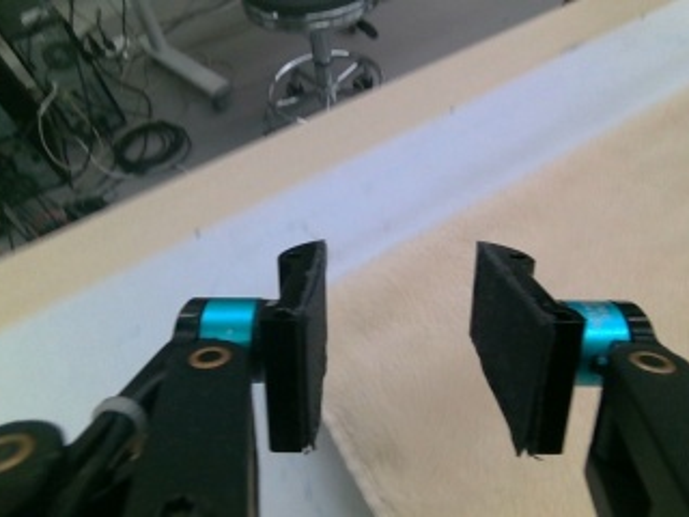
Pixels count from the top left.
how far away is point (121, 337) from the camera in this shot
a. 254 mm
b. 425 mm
a.
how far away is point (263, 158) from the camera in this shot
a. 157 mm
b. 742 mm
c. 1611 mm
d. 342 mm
d.
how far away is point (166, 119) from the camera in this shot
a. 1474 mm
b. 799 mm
a.
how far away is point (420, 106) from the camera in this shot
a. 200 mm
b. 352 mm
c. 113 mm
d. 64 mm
b.
